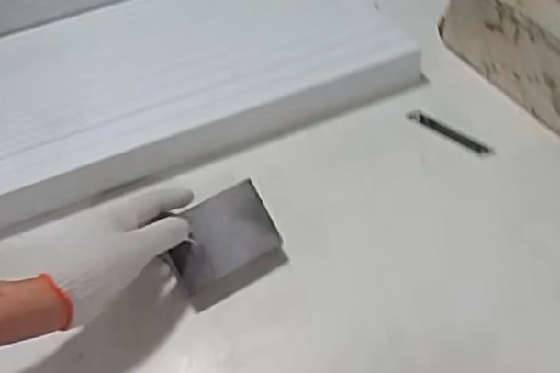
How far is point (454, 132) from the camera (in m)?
0.675
